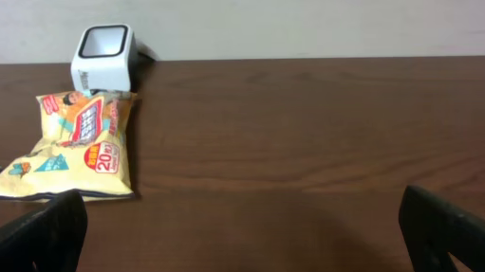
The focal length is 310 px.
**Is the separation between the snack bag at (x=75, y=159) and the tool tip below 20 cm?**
no

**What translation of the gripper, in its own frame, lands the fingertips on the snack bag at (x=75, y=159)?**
16.0 cm left, 10.0 cm down and 17.8 cm forward

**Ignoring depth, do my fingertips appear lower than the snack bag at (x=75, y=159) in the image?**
yes

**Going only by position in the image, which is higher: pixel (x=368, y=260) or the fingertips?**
the fingertips

